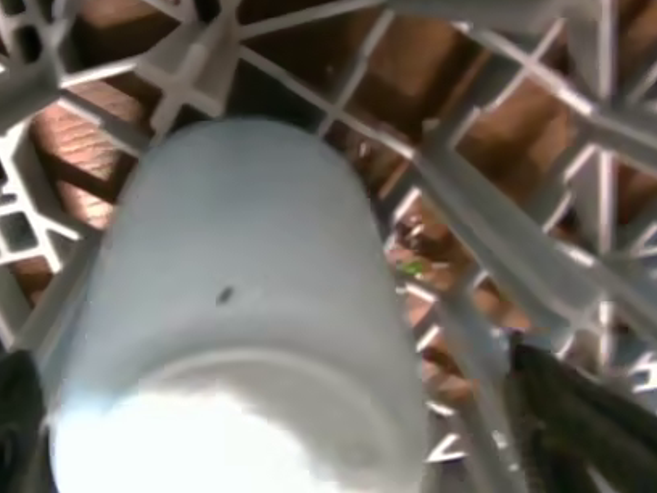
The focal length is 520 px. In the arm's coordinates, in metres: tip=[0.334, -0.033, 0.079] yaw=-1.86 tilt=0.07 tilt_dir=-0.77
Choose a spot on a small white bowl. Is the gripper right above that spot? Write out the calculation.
Small white bowl: pixel (237, 285)
Where the gripper would land: (255, 225)
Gap right in the image: about -0.004 m
Gap up in the image: about 0.027 m (measured parallel to the ground, though from here the point appears below the landing spot)
Image right, in the arm's axes = (cos(yaw), sin(yaw)) = (cos(-1.86), sin(-1.86)) = (-0.285, -0.958)
Image up, in the arm's axes = (-sin(yaw), cos(yaw)) = (0.958, -0.285)
Move = gap right * image right + gap up * image up = -0.004 * (-0.285, -0.958) + 0.027 * (0.958, -0.285) = (0.027, -0.004) m
Target = tip + move = (0.334, -0.033) + (0.027, -0.004) = (0.361, -0.037) m
Distance to move = sqrt(0.027^2 + (-0.004)^2) = 0.027 m
Lined up (within 0.02 m)? 0.027 >= 0.02, so no
